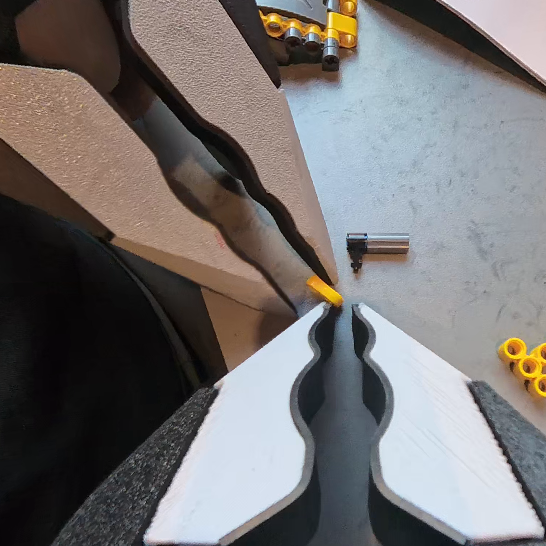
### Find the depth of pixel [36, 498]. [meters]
0.155 m

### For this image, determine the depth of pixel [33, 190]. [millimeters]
120 mm

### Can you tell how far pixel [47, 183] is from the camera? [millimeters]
120 mm

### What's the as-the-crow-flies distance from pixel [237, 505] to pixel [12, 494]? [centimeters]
12.8 cm

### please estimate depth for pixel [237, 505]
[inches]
2.5 in

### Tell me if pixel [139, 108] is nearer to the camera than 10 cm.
No

